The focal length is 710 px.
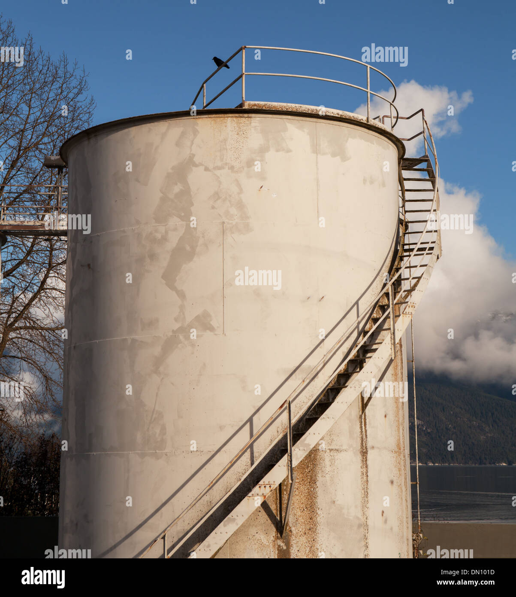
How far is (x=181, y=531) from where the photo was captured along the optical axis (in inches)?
452

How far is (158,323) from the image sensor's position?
12102 millimetres

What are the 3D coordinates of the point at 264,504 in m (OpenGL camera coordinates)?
(0.10, -3.32, -11.42)

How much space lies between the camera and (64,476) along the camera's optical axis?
43.5ft

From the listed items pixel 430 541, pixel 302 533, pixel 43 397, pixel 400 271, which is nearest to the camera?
pixel 302 533

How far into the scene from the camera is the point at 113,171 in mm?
12938

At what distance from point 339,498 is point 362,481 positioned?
56 centimetres

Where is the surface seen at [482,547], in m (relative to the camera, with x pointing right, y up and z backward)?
(6.40, -7.09, -20.23)

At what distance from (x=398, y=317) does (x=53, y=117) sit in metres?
19.8

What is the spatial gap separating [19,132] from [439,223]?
59.7ft

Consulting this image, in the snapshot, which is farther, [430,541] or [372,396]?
[430,541]

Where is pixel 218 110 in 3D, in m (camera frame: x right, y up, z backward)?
(-0.70, 3.30, -12.46)

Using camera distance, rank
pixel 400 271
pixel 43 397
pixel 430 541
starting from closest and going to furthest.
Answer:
pixel 400 271 < pixel 430 541 < pixel 43 397

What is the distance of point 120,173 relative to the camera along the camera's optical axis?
12.8 meters

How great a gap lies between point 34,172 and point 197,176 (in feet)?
56.2

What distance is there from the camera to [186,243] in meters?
12.2

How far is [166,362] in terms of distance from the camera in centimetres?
1195

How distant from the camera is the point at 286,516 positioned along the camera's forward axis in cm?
1140

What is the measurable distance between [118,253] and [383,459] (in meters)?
6.00

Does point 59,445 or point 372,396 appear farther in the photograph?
point 59,445

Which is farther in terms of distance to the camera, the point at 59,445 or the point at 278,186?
the point at 59,445

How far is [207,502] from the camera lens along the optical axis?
38.0 feet
